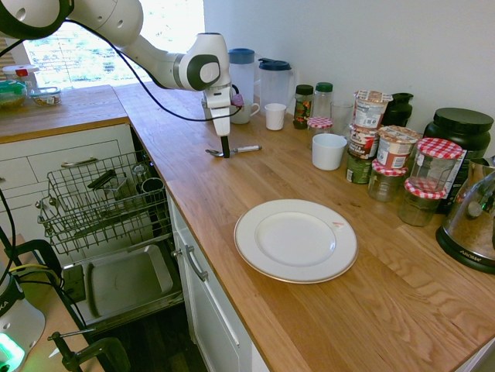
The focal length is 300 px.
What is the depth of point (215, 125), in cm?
81.1
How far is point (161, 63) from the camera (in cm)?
75.0
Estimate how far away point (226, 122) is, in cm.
81.0
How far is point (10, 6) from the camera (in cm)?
36.6
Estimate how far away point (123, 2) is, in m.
0.517
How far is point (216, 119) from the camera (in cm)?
80.5
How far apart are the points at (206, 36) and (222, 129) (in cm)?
23.3
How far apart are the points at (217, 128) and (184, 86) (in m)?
0.139
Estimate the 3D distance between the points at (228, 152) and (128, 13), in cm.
46.2
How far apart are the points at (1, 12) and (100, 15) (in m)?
0.168
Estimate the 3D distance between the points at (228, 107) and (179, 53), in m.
0.179
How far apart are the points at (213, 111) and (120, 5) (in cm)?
33.5
